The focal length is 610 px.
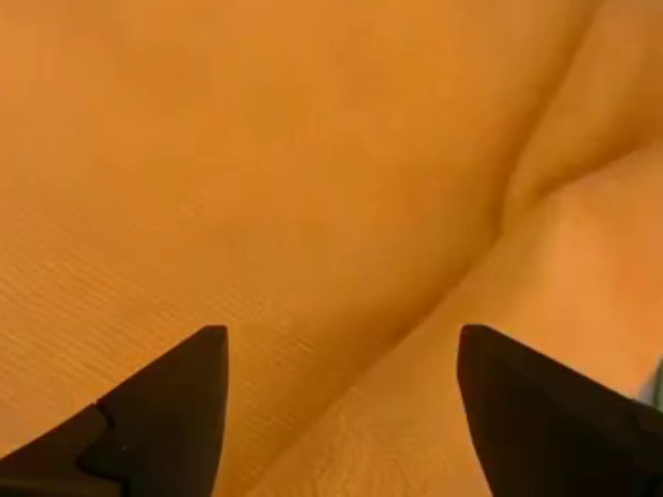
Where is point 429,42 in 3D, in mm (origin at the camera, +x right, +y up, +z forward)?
(31, 65, 196)

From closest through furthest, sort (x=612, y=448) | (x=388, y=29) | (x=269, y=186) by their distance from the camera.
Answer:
(x=612, y=448), (x=269, y=186), (x=388, y=29)

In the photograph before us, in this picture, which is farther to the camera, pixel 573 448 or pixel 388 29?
pixel 388 29

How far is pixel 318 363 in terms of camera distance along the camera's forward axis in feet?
0.539

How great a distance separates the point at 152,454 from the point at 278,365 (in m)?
0.098

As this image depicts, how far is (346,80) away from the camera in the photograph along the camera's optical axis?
183 mm

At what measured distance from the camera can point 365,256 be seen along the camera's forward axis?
175mm

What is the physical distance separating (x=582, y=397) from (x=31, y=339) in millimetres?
120

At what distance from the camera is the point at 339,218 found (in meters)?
0.174

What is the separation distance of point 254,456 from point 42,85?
10.9 cm

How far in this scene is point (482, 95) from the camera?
0.653 ft

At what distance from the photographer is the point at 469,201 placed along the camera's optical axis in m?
0.190

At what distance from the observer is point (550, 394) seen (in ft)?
0.262

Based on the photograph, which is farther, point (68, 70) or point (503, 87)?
point (503, 87)

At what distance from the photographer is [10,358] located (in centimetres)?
13.9

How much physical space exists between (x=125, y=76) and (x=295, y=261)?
0.067m

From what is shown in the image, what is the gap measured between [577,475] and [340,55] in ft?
0.464

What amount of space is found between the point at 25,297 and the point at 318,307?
7.4 cm

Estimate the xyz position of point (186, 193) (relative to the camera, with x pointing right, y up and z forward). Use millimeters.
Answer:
(-39, 14, 161)

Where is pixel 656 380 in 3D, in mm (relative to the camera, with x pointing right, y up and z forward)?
(102, -42, 199)

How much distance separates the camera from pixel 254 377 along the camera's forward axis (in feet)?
0.518

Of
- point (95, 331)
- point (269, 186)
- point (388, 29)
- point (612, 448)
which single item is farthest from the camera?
point (388, 29)

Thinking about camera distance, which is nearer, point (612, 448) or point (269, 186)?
point (612, 448)
